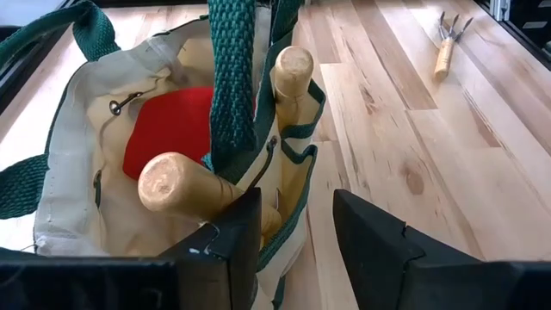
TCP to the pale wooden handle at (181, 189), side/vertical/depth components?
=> Left 3.8 centimetres, up 1.9 centimetres and back 2.4 centimetres.
